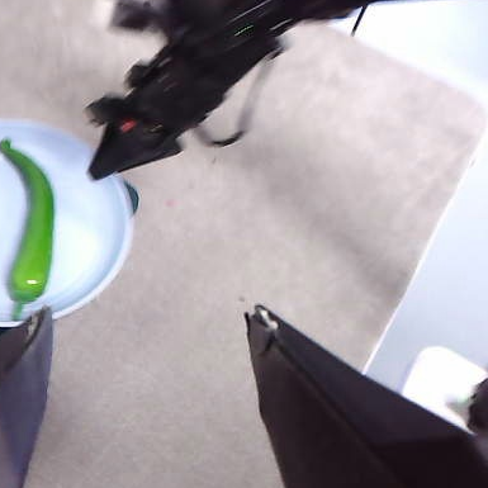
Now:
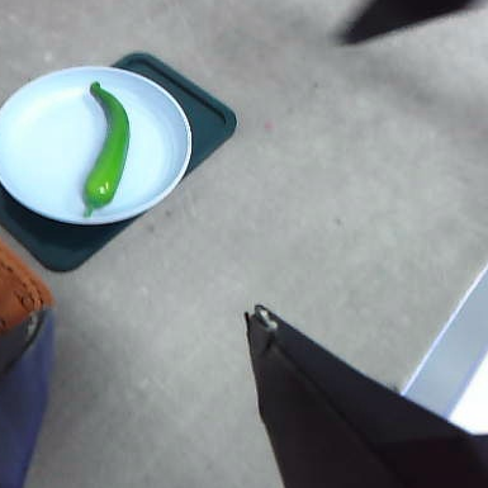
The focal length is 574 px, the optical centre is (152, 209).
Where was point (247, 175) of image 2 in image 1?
[151, 254]
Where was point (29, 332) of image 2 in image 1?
on the gripper
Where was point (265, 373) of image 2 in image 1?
on the gripper
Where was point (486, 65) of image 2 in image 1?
[367, 138]
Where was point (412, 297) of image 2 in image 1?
hidden
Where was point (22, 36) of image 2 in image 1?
out of view
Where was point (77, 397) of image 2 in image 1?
out of view
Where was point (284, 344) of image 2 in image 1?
on the gripper
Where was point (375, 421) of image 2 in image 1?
on the gripper
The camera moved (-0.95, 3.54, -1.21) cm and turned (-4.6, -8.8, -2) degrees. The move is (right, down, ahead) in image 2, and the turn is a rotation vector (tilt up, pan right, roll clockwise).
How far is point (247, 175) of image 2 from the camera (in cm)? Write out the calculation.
In image 1: (151, 254)
Lens distortion: small
Corrected for the turn = (151, 254) rotated by (4.6, 8.8, 2) degrees = (239, 209)
Shift in y = 209 - 175 = 34 px
Pixels from centre = 209 - 209 = 0 px
Depth = (focal length * move down - pixels from centre * move ahead) / shift = (574 * 3.54 - 0 * (-1.21)) / 34 = (2031.96 - 0) / 34 = 2031.96 / 34 = 59.8 cm
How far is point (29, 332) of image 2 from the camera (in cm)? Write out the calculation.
In image 1: it moves with the camera, so can't triangulate
Estimated depth: about 11.4 cm
